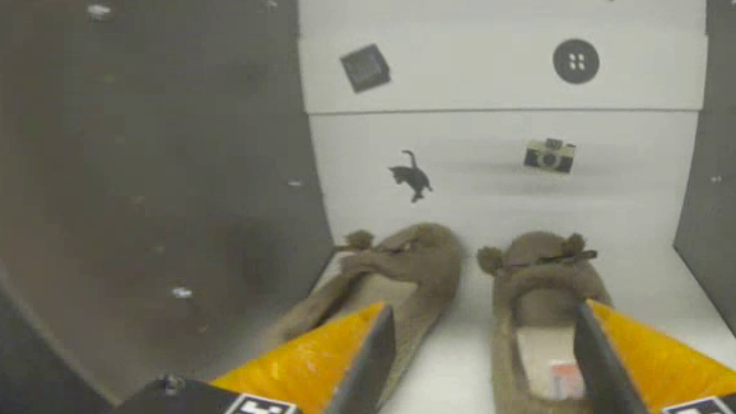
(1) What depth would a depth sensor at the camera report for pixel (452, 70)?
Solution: approximately 30.1 centimetres
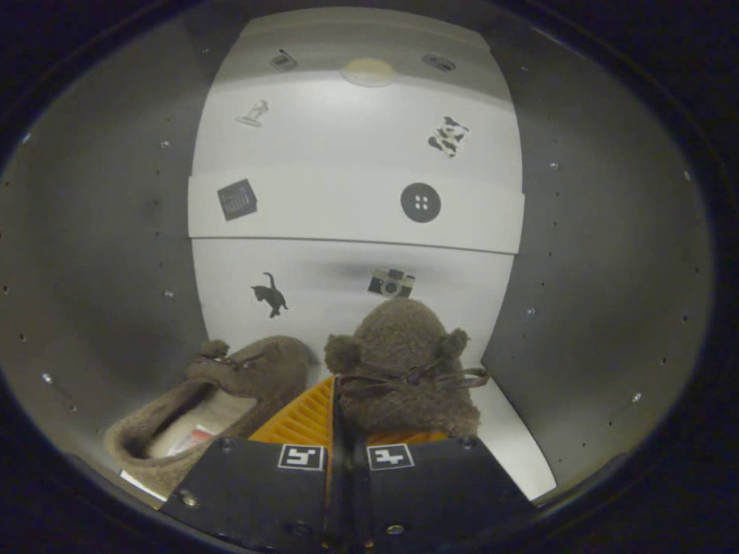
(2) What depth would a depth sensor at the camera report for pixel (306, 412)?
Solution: approximately 10.3 centimetres
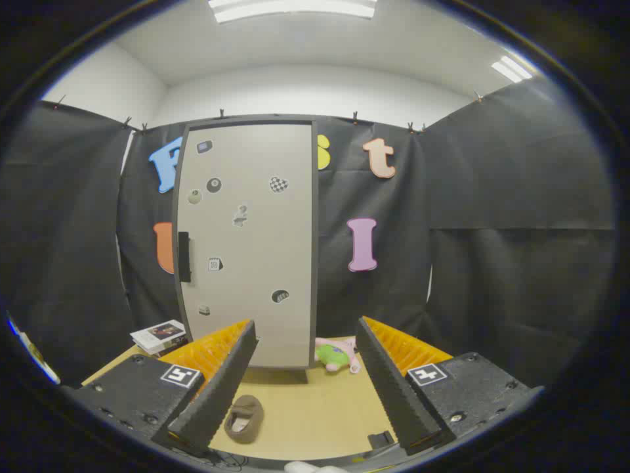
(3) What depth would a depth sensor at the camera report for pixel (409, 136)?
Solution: approximately 111.0 centimetres
